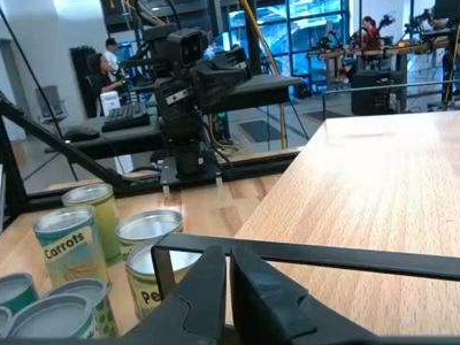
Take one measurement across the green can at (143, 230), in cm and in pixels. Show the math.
Physical size: about 6.9 cm
Edge pixels: (119, 243), (177, 212)
Size in pixels = sqrt((177 - 119)^2 + (243 - 212)^2) = 66 px
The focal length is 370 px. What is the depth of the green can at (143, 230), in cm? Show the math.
Distance from the camera = focal length * physical size / size in pixels = 370 * 6.9 / 66 = 38.7 cm
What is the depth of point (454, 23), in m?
4.358
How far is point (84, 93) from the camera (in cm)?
465.4
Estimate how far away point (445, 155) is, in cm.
28.3
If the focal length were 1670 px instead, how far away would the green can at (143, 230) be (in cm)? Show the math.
Distance from the camera = focal length * physical size / size in pixels = 1670 * 6.9 / 66 = 174.6 cm
